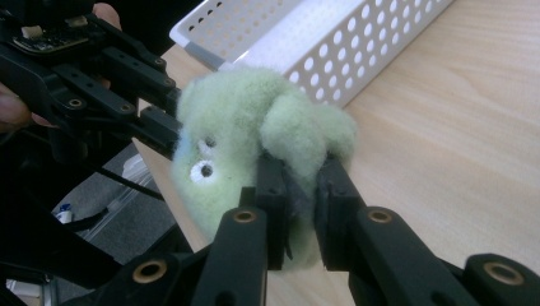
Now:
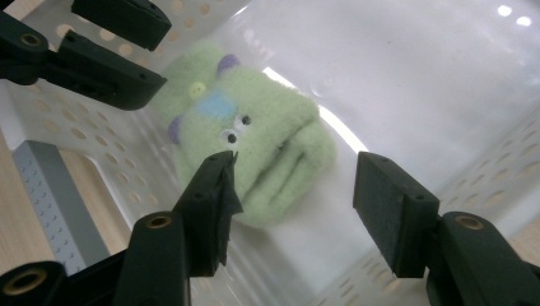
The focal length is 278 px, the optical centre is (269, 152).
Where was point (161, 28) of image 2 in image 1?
moved
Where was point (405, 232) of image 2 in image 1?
on the gripper
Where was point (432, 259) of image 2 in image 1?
on the gripper
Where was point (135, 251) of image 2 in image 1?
on the gripper
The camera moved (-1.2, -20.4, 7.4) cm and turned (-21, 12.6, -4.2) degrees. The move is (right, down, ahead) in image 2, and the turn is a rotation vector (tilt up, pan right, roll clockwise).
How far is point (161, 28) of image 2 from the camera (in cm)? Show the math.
Match in image 1: it moved, so can't triangulate
Depth ≈ 14.6 cm
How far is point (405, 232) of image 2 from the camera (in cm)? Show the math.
Match in image 1: it moves with the camera, so can't triangulate
Depth ≈ 7.0 cm
